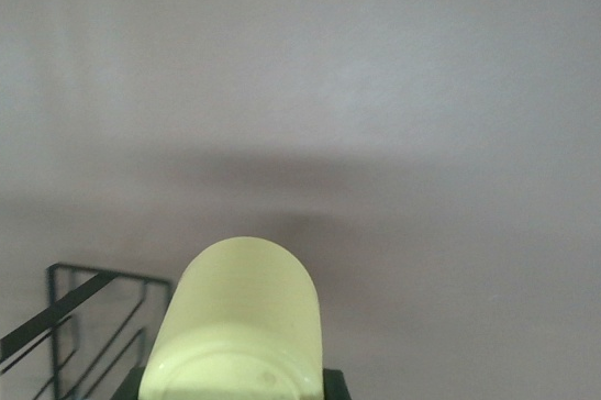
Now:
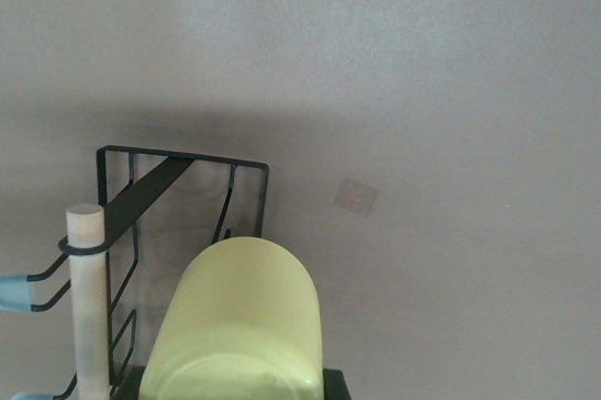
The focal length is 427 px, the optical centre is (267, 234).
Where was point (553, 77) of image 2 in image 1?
[376, 226]
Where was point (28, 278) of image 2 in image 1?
out of view
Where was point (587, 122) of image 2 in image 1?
[408, 259]
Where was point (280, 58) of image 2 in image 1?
[175, 207]
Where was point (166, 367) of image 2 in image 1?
moved
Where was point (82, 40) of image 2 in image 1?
[40, 190]
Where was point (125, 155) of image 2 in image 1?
[69, 270]
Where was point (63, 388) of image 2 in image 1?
out of view
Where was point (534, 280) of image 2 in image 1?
[388, 380]
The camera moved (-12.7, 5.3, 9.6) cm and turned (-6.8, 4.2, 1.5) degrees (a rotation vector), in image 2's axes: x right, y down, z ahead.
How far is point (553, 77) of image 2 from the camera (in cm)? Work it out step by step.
Same point in image 1: (376, 226)
Lens distortion: small
Without the rotation = (376, 226) rotated by (6.8, -4.2, -1.5) degrees = (343, 173)
Disparity in x = 343 - 553 = -210 px
Pixels from centre = 343 - 267 = 76 px
Depth = (focal length * move right - pixels from centre * move ahead) / disparity = (427 * (-12.7) - 76 * 9.6) / (-210) = (-5422.9 - 729.6) / (-210) = -6152.5 / (-210) = 29.3 cm
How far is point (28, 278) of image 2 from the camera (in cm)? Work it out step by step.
Same point in image 1: out of view, so can't triangulate
Depth by eye ~ 20.3 cm
